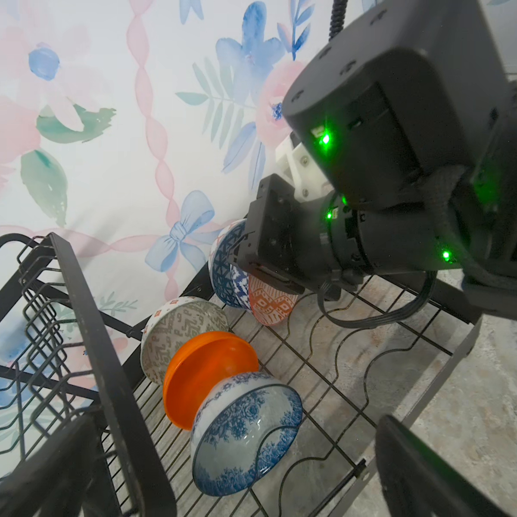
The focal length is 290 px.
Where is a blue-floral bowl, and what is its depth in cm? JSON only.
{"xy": [248, 417], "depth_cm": 31.9}
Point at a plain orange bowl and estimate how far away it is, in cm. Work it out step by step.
Pixel: (216, 356)
Edges: (164, 407), (241, 339)
Apparent size = sqrt((241 - 164)^2 + (407 - 339)^2) = 103 px
Real size: about 10.4 cm
Depth = focal length * real size / apparent size = 290 * 10.4 / 103 = 29.3 cm
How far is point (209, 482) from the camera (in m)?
0.27
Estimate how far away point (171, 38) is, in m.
0.36
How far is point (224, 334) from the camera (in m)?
0.32
